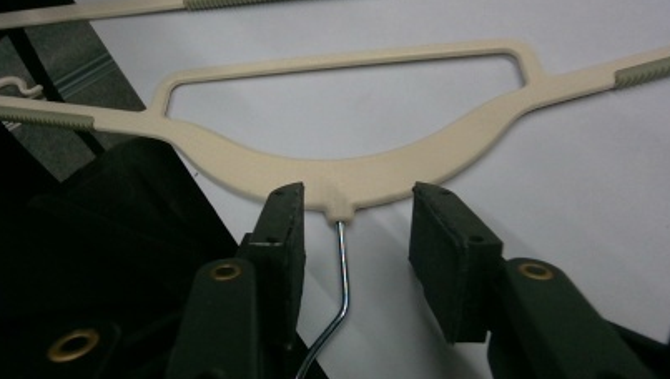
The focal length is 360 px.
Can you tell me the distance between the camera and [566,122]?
5.07 inches

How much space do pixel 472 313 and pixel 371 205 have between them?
0.183 ft

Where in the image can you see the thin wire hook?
(343, 265)

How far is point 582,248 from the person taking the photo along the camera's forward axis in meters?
0.108

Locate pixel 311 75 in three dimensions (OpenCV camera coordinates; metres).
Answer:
(-0.010, -0.048, 0.151)

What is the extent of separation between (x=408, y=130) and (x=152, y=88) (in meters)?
0.112

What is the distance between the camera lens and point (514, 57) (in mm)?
144

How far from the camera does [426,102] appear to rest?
13.9 centimetres

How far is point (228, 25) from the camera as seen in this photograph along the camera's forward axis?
0.562ft

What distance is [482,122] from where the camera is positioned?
0.426ft

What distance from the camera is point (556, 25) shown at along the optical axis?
0.494 ft

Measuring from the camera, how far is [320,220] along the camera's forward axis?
4.72 inches

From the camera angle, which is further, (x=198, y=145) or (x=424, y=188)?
(x=198, y=145)

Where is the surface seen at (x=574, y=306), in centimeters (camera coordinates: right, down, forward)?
(3.8, 1.8, 5.7)

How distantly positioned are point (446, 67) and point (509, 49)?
26mm

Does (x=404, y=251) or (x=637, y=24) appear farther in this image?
(x=637, y=24)

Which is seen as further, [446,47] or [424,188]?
[446,47]

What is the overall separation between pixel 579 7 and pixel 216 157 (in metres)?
0.163
